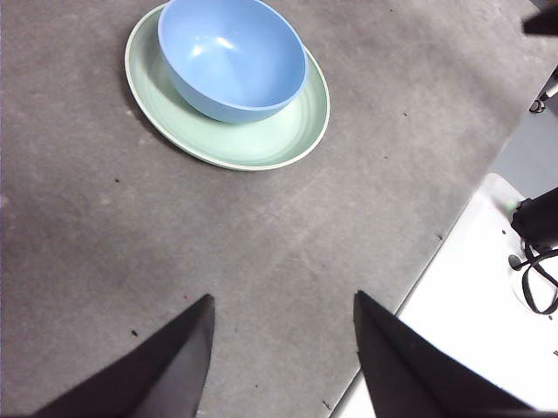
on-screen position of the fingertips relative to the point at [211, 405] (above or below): above
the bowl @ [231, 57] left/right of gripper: left
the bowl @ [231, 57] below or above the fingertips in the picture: above
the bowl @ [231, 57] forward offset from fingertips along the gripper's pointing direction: 33.8 centimetres
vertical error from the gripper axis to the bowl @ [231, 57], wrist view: up 7.5 centimetres
